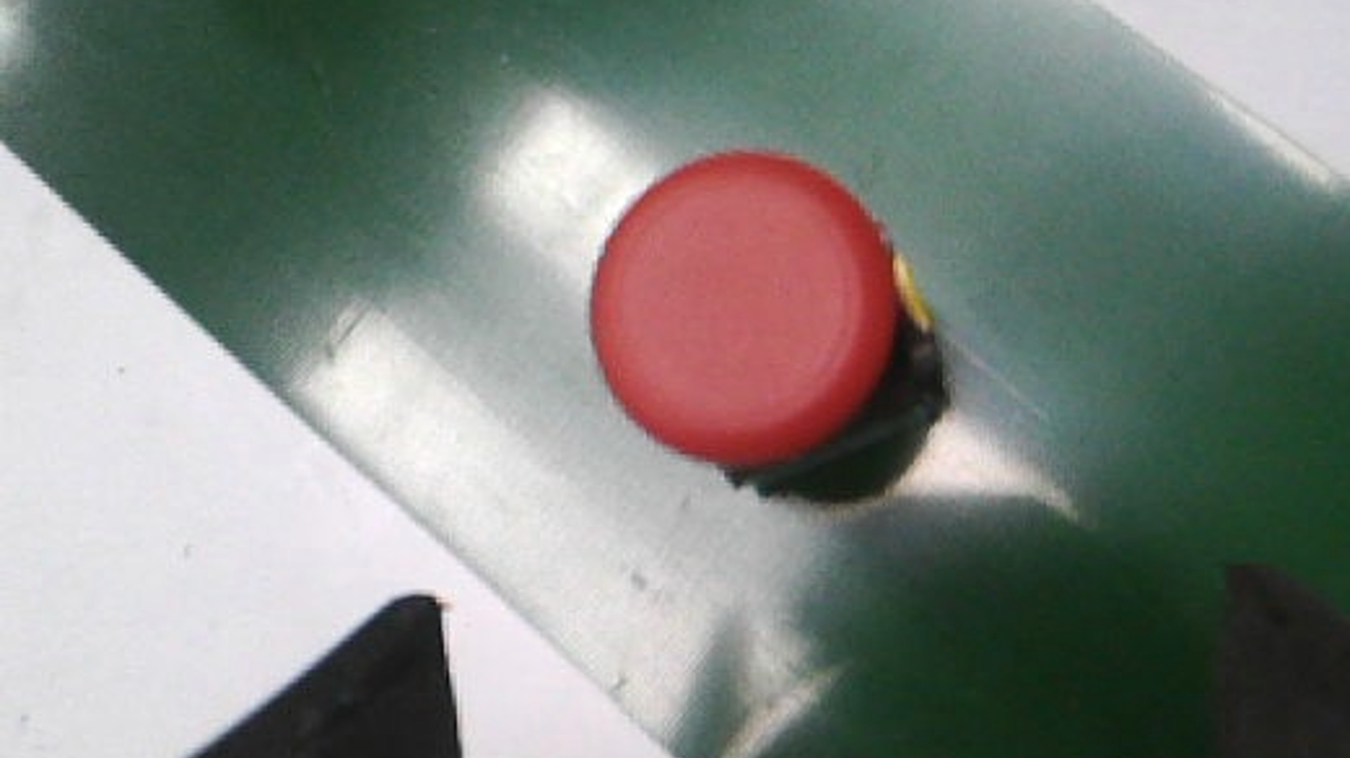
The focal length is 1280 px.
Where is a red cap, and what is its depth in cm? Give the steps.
Pixel: (746, 307)
Opposite edges: (675, 447), (813, 170)
Size in the image = √((813 - 675)² + (447 - 170)²) = 309 px
True size ≈ 3.4 cm
Distance = focal length × true size / size in the image = 1280 × 3.4 / 309 = 14.1 cm
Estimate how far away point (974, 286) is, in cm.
22.2
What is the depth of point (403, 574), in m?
0.30
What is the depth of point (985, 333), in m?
0.22
